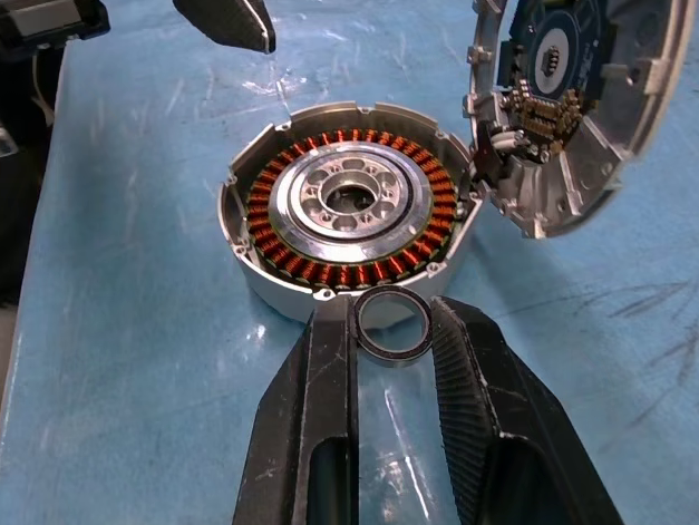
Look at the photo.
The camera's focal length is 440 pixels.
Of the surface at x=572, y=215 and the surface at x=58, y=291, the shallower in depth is the surface at x=572, y=215.
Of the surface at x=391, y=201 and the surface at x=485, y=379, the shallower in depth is the surface at x=485, y=379.
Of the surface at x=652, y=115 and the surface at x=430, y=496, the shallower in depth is the surface at x=652, y=115.
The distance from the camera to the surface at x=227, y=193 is sixteen centimetres.
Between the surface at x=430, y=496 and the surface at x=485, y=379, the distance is seven centimetres.
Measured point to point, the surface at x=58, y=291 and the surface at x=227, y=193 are eight centimetres apart.
